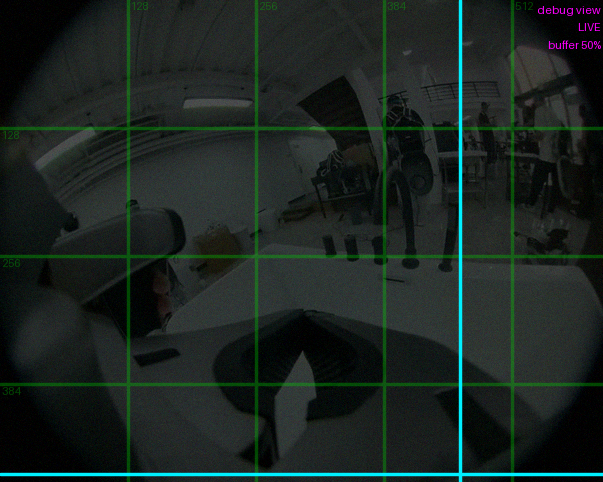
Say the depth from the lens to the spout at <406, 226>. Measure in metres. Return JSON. {"answer_m": 0.34}
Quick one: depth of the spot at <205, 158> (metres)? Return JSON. {"answer_m": 2.53}
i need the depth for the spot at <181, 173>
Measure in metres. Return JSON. {"answer_m": 2.22}
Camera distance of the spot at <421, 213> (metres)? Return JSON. {"answer_m": 1.47}
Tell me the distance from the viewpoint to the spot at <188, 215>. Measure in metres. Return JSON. {"answer_m": 2.44}
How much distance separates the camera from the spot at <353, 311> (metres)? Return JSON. {"answer_m": 0.58}
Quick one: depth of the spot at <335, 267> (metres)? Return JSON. {"answer_m": 0.54}
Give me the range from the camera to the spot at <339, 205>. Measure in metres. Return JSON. {"answer_m": 2.91}
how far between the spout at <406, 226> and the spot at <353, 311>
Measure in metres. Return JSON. {"answer_m": 0.44}
